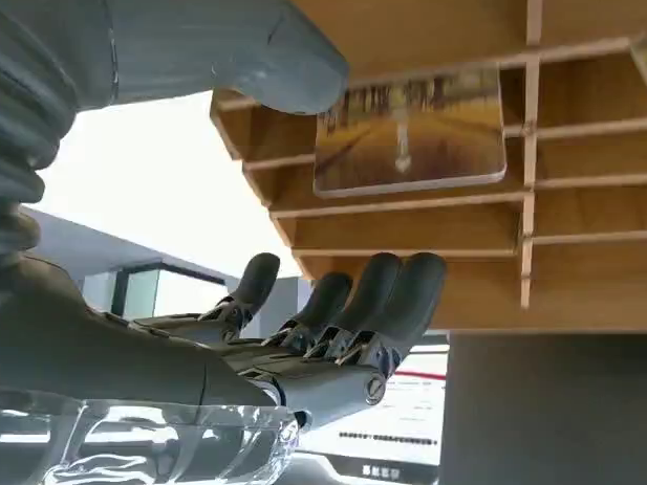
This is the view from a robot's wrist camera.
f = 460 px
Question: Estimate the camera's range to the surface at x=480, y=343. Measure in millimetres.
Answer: 267

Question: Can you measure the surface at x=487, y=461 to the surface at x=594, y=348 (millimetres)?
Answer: 89

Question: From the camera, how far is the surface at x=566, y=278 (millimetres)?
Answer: 220

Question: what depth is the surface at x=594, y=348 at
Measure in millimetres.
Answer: 249

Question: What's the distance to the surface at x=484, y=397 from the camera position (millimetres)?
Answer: 255

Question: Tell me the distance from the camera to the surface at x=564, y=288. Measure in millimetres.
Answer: 219

